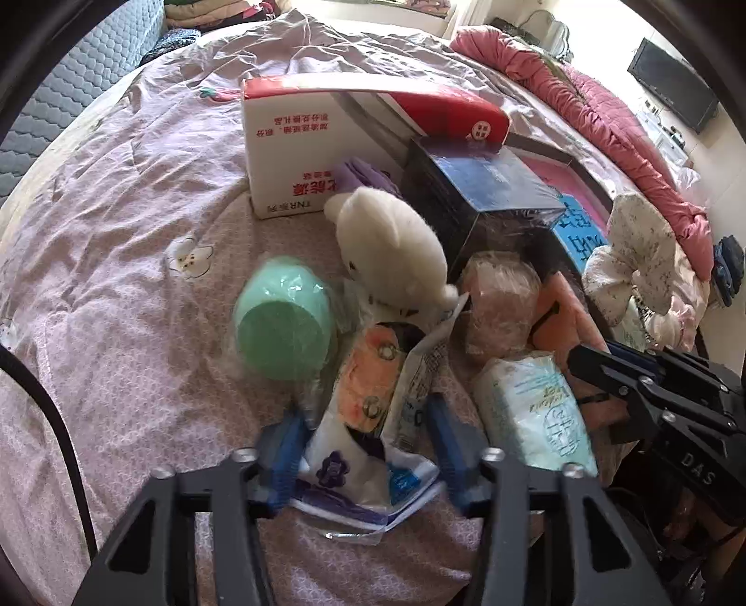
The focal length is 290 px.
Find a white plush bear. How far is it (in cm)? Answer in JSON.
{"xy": [392, 253], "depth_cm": 9.7}
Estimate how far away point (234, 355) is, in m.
0.120
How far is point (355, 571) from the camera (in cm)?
8.6
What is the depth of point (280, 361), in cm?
10.3
